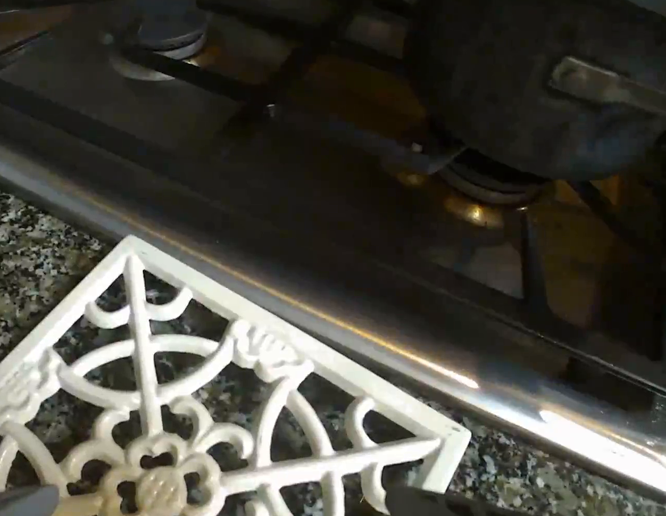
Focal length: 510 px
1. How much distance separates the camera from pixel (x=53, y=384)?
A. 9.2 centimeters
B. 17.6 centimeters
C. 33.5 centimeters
B
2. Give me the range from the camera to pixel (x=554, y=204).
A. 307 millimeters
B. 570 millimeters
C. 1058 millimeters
A
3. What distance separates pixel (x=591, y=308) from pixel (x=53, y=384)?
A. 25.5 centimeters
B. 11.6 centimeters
A
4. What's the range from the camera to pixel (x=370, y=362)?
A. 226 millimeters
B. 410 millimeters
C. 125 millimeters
A
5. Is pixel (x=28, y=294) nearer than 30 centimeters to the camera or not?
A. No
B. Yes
B
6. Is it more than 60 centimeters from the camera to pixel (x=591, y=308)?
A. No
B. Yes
A
